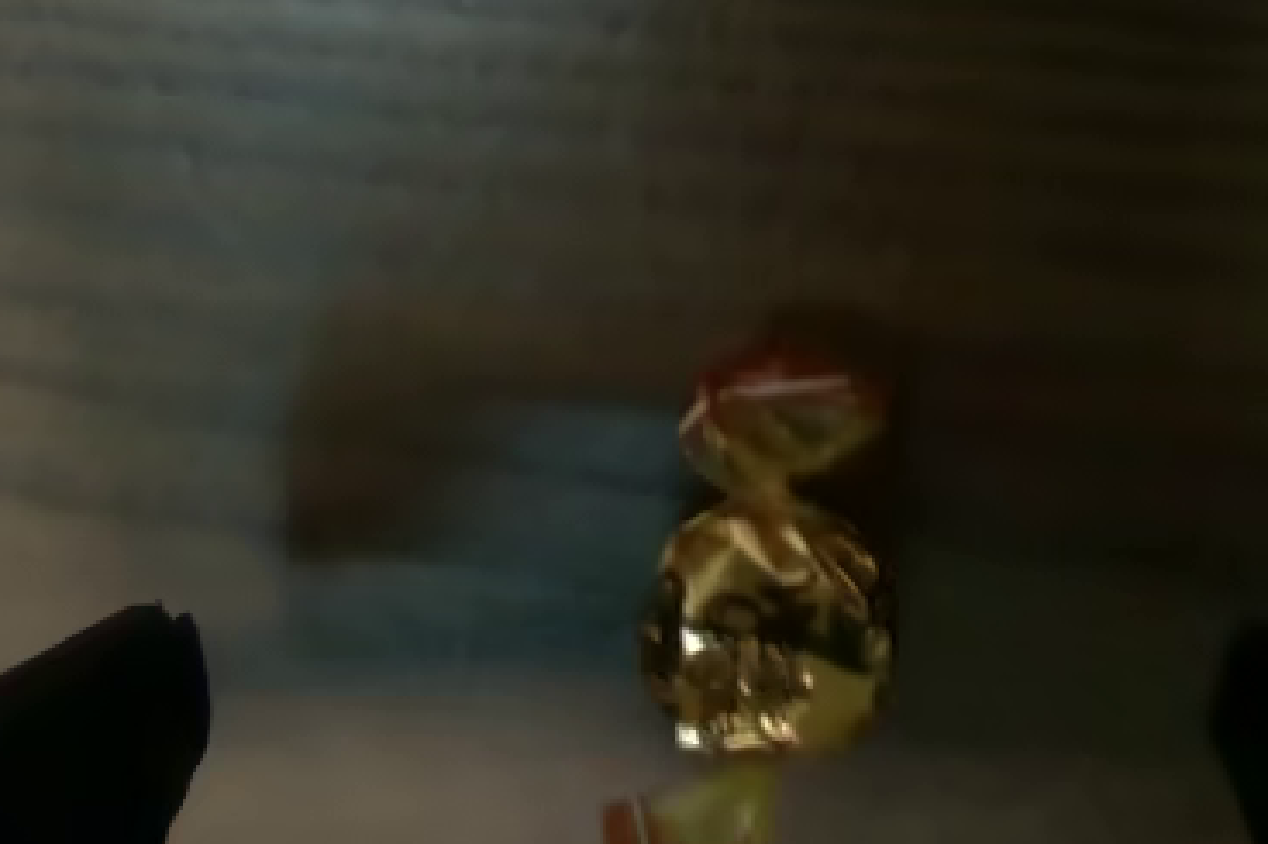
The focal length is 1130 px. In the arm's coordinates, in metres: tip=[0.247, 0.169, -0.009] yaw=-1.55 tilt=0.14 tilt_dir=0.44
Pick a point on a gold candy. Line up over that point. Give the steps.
Gold candy: pixel (763, 625)
Where the gripper would land: (724, 618)
Error right in the image ≈ 0.003 m
Error up in the image ≈ 0.001 m
Image right, in the arm's axes = (cos(yaw), sin(yaw)) = (cos(-1.55), sin(-1.55)) = (0.021, -1.000)
Image up, in the arm's axes = (-sin(yaw), cos(yaw)) = (1.000, 0.021)
Move = error right · image right + error up · image up = 0.003 · (0.021, -1.000) + 0.001 · (1.000, 0.021) = (0.001, -0.003) m
New position = tip + move = (0.247, 0.169) + (0.001, -0.003) = (0.248, 0.166) m
Length of the move = √(0.001² + (-0.003)²) = 0.003 m
Lined up before moving (within 0.02 m)? 0.003 < 0.02, so yes
